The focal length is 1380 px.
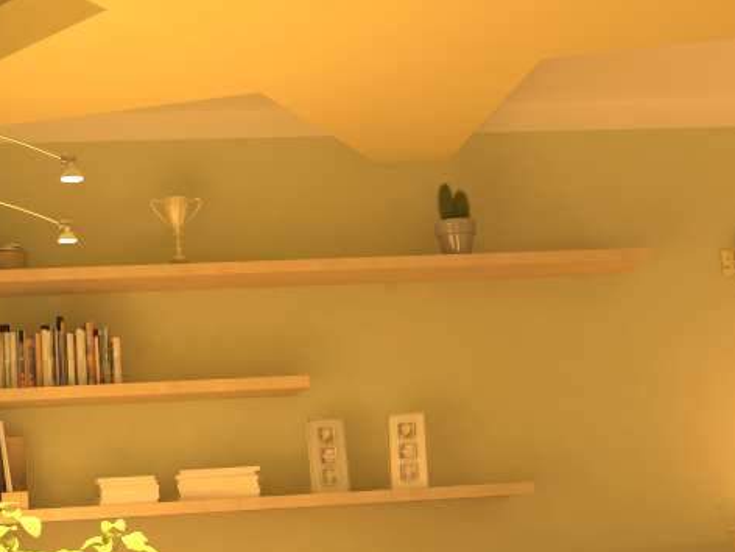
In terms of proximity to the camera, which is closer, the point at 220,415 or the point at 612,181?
the point at 220,415

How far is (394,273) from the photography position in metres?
4.94

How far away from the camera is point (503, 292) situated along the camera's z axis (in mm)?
5222

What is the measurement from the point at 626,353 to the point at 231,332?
1489 mm

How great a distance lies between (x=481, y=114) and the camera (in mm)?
4569

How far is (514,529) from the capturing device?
16.6ft

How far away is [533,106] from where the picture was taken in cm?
539

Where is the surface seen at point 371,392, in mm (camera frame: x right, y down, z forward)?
(12, 422, 5037)

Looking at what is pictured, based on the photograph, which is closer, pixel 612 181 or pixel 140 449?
pixel 140 449

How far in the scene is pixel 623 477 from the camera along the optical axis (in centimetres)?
519

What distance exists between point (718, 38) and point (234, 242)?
6.06 ft

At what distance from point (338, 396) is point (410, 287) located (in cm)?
49

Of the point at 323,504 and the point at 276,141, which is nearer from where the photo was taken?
the point at 323,504

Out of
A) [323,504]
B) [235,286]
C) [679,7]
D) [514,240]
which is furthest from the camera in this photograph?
[514,240]

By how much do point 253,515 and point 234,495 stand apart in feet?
0.92

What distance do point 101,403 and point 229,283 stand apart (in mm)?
618

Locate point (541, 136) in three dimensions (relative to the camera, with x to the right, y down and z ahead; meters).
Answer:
(0.65, -0.53, 5.38)

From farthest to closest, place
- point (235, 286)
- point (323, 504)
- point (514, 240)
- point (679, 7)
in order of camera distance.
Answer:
1. point (514, 240)
2. point (235, 286)
3. point (323, 504)
4. point (679, 7)

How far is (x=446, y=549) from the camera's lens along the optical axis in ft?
16.4

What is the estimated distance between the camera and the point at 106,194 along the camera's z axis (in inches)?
195

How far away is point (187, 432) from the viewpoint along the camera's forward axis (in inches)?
191

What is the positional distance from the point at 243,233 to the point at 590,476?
61.2 inches

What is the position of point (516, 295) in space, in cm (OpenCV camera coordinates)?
(55, 7, 523)
